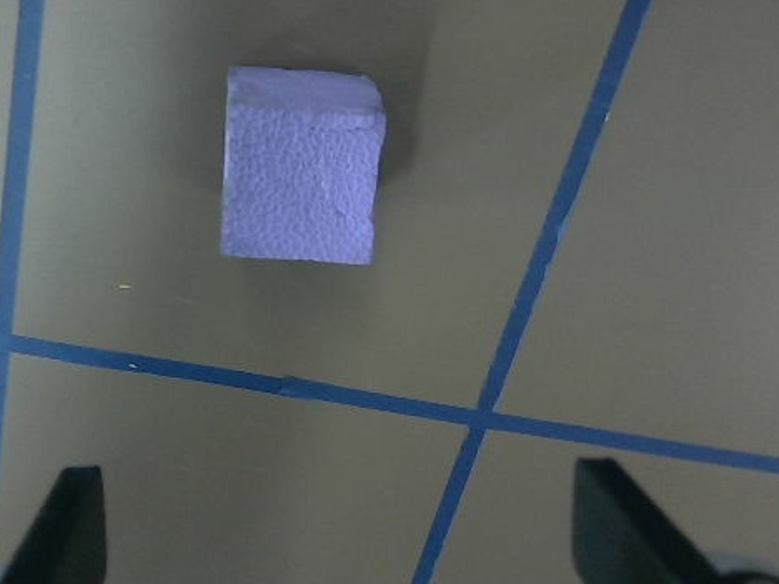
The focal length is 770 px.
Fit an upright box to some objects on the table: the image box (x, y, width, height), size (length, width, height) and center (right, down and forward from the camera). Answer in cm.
- purple foam block: [221, 67, 165, 198]; [6.0, 5.5, 6.5]; [-3.6, -5.4, 29.6] cm

